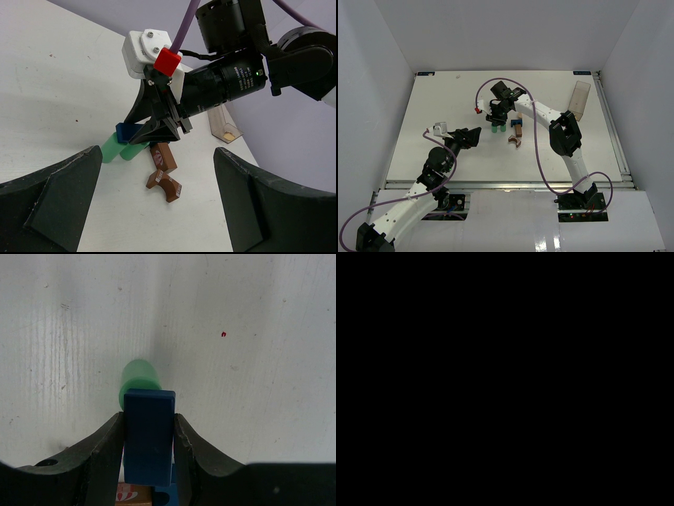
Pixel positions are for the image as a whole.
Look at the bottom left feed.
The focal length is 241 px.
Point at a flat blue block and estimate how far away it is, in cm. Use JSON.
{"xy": [148, 424], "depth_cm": 14.0}
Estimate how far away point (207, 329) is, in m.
0.20
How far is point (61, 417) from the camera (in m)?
0.21
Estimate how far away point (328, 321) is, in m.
0.21
